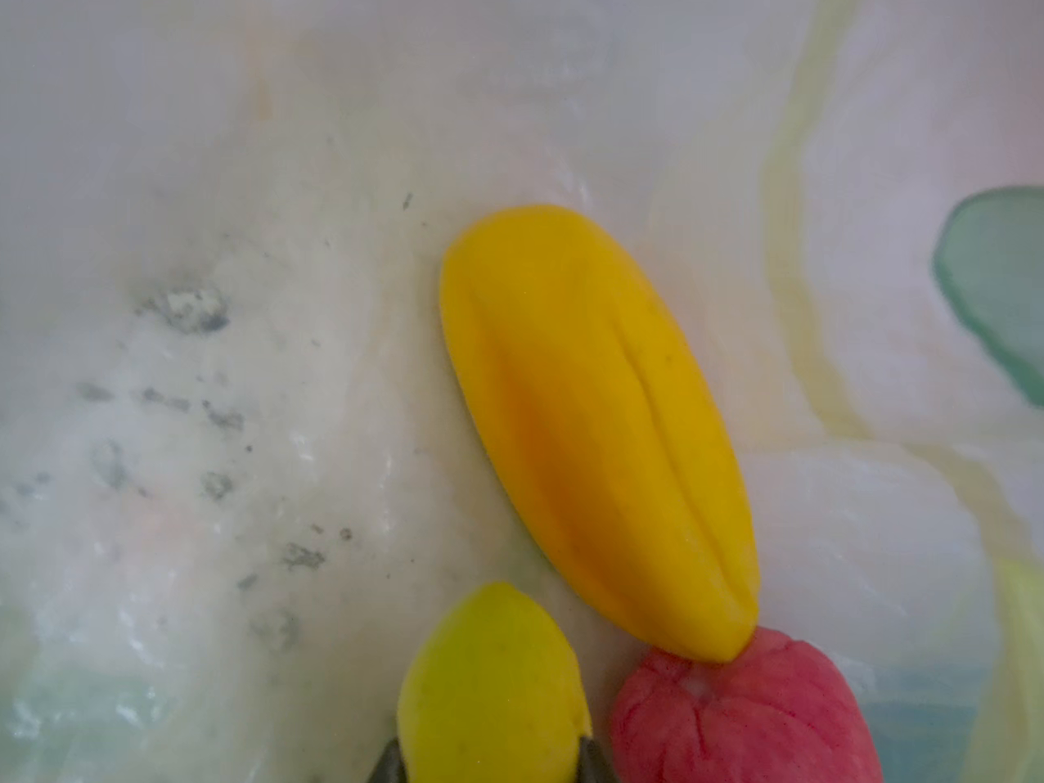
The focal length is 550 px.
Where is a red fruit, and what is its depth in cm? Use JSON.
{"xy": [745, 729], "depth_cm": 13.3}
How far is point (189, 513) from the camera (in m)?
0.117
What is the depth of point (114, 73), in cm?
11.0
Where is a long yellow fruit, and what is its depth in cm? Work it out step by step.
Location: (587, 395)
Opposite edges: (505, 488), (708, 391)
Size in pixels = √((708 - 505)² + (488 - 391)²) = 225 px
Actual size ≈ 5.5 cm
Depth = focal length × actual size / size in pixels = 550 × 5.5 / 225 = 13.4 cm
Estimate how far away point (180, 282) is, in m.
0.116
